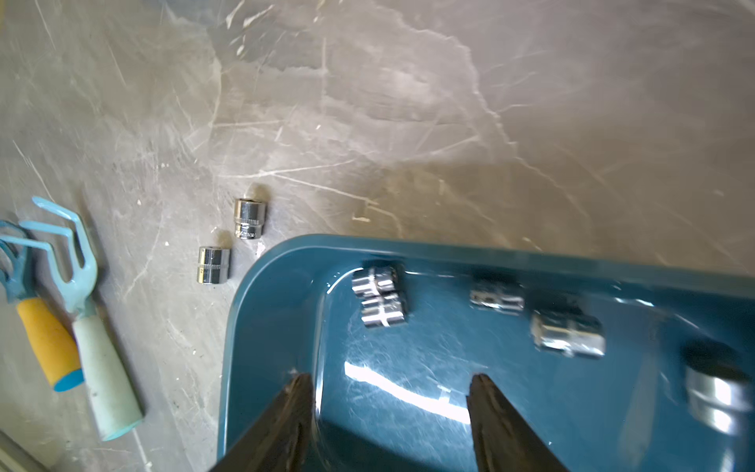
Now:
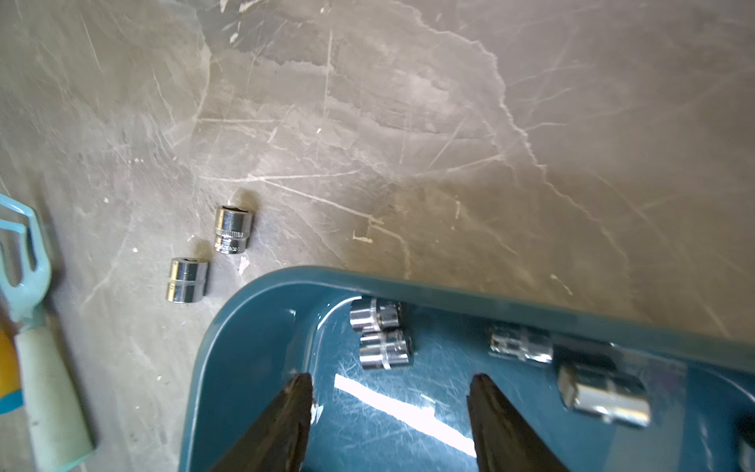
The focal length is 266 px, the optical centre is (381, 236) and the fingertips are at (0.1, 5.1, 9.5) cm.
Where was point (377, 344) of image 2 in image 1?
[376, 306]
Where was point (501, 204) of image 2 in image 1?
[479, 179]
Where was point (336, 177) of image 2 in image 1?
[335, 167]
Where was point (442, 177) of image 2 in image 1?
[427, 160]
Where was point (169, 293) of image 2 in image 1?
[199, 276]
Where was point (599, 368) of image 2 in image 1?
[563, 312]
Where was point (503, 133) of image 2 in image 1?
[478, 116]
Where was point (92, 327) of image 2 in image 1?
[134, 312]
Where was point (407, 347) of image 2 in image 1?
[402, 307]
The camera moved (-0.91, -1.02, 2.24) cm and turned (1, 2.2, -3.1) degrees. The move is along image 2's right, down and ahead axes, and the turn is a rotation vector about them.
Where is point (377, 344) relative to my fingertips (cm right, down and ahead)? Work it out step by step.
In image 1: (376, 306)
Lens distortion: small
With the camera's turn undone = (376, 306) rotated by (-1, -2.2, 3.1) degrees = (362, 310)
Parallax in y = 310 - 344 = -34 px
Pixels from centre = 310 - 236 = 74 px
Depth = (focal length × move down - pixels from centre × move ahead) / parallax = (266 × (-1.02) - 74 × 2.24) / (-34) = (-271.32 - 165.76) / (-34) = -437.08 / (-34) = 12.9 cm
Right of the camera ≈ -0.2 cm
Down from the camera ≈ 4.9 cm
Offset = (right, down, depth) - fingertips = (-0.2, 4.9, 12.9) - (0.1, 5.1, 9.5) = (-0.3, -0.2, 3.4) cm
Between the fingers? no
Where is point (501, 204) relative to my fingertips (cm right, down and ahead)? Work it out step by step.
In image 1: (479, 179)
Lens distortion: small
With the camera's turn undone = (479, 179) rotated by (-1, -2.2, 3.1) degrees = (470, 190)
Parallax in x = 470 - 501 = -31 px
Pixels from centre = 470 - 381 = 89 px
Depth = (focal length × move right - pixels from centre × move ahead) / parallax = (266 × (-0.91) - 89 × 2.24) / (-31) = (-242.06 - 199.36) / (-31) = -441.42 / (-31) = 14.2 cm
Right of the camera = (x - centre x) × depth / focal length = (501 - 381) × 14.2 / 266 = 6.4 cm
Down from the camera = (y - centre y) × depth / focal length = (204 - 236) × 14.2 / 266 = -1.7 cm
Offset = (right, down, depth) - fingertips = (6.4, -1.7, 14.2) - (0.1, 5.1, 9.5) = (6.3, -6.8, 4.7) cm
Between the fingers? no
